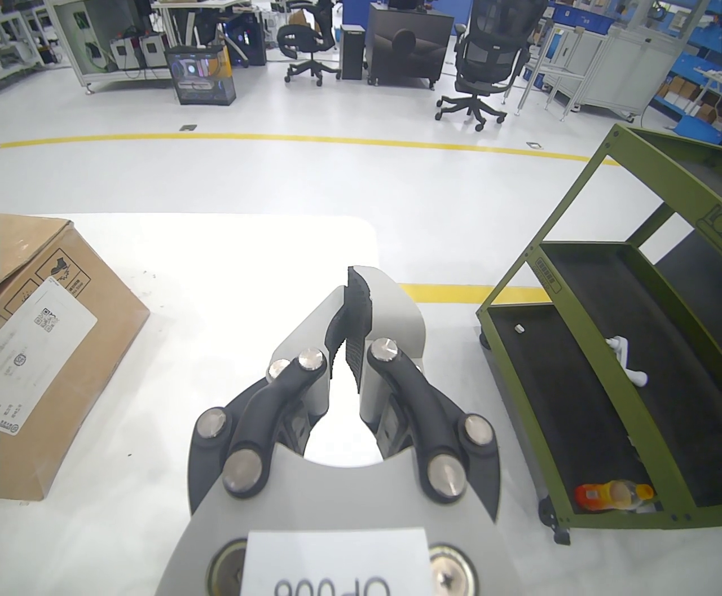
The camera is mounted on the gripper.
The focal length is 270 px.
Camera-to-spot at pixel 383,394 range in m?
0.08 m.
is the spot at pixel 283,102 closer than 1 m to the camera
No.
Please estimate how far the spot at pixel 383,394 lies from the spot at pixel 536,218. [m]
1.88 m.
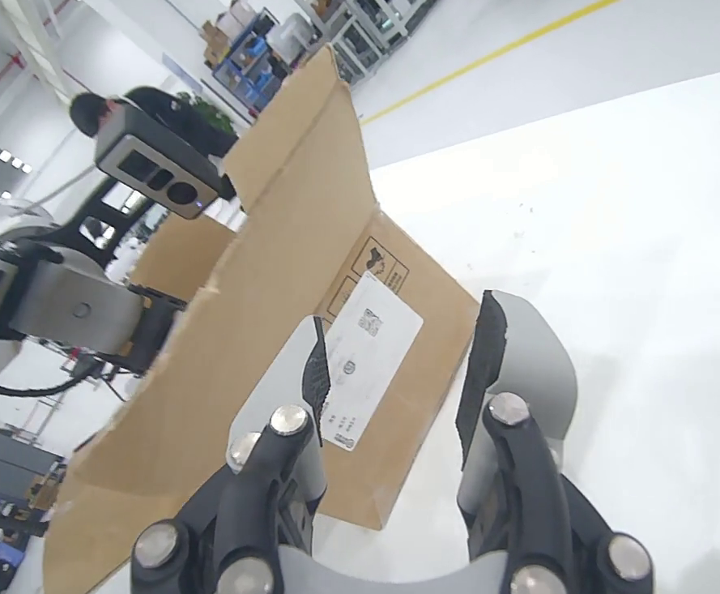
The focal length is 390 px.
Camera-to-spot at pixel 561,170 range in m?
0.36 m.
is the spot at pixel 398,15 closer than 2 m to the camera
No.
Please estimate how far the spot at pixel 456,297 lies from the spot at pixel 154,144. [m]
0.22 m.
